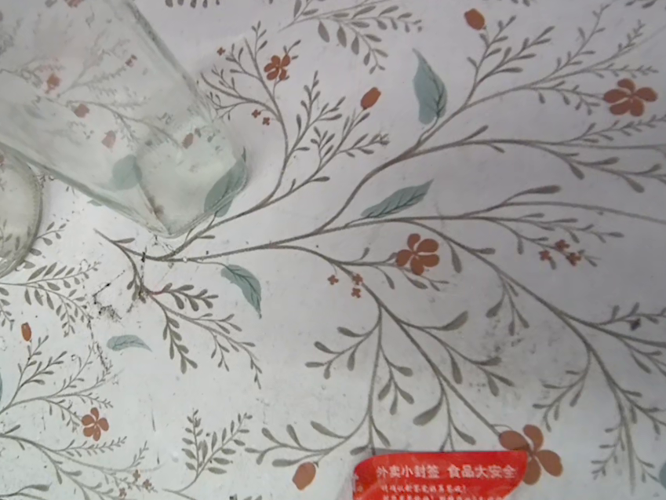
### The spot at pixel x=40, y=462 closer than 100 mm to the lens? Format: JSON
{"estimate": false}

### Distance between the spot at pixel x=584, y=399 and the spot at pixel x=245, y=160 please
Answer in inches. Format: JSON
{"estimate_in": 6.3}

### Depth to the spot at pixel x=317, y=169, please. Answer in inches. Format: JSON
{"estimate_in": 9.6}

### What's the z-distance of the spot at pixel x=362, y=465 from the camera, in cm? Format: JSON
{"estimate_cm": 21.4}

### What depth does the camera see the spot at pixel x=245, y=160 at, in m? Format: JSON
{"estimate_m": 0.251}

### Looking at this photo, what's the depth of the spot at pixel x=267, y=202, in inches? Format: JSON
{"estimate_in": 9.6}

